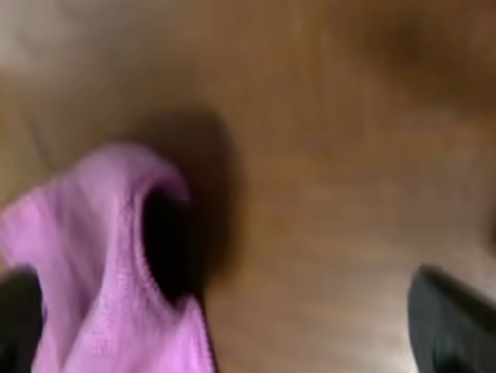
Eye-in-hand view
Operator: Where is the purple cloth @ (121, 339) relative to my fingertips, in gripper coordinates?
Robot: left: 4.1 cm, down: 8.0 cm, forward: 6.0 cm
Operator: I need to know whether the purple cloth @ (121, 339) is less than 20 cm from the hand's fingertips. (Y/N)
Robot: Y
